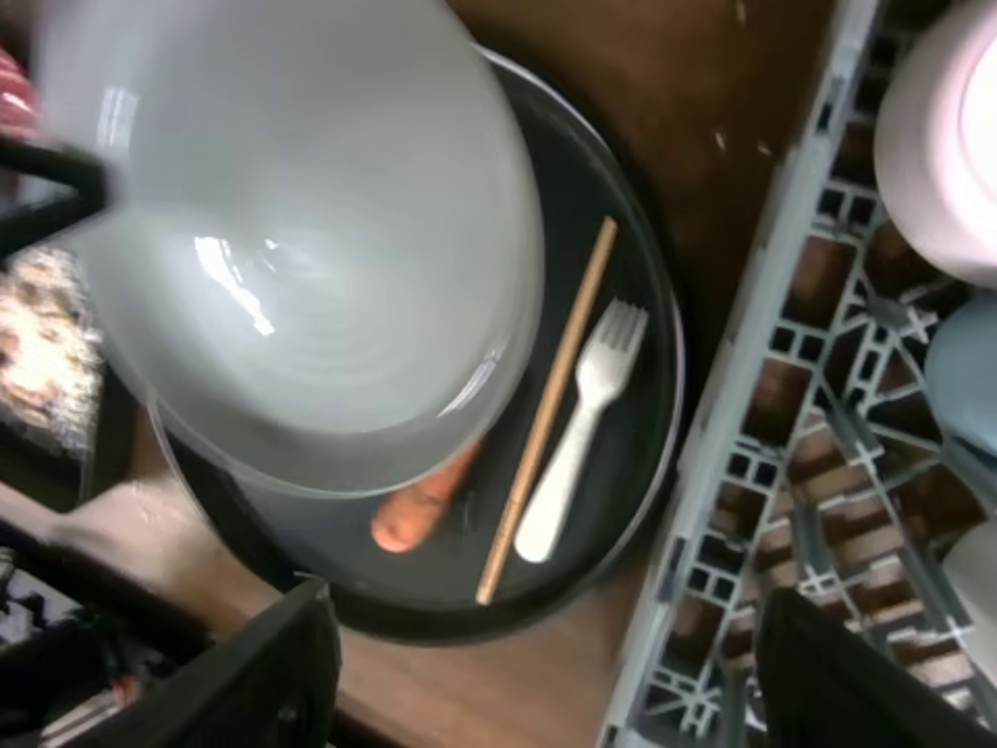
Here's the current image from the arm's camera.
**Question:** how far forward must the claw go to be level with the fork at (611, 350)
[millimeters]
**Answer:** around 260 mm

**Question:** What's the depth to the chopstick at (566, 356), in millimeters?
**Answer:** around 371 mm

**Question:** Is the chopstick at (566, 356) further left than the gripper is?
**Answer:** no

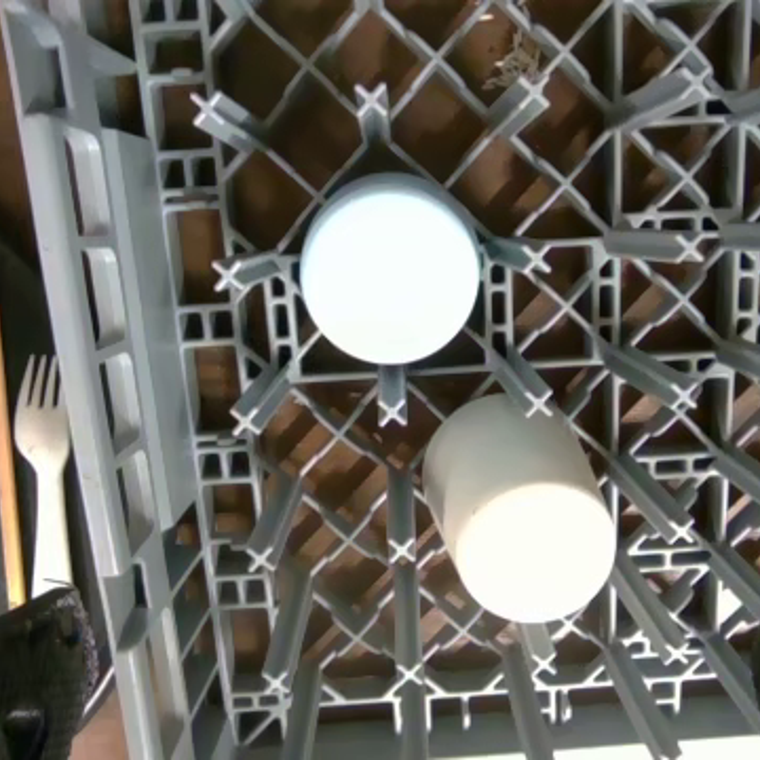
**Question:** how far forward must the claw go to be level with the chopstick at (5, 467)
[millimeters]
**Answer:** around 213 mm

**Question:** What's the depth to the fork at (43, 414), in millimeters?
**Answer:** around 323 mm

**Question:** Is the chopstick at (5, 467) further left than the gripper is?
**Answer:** yes

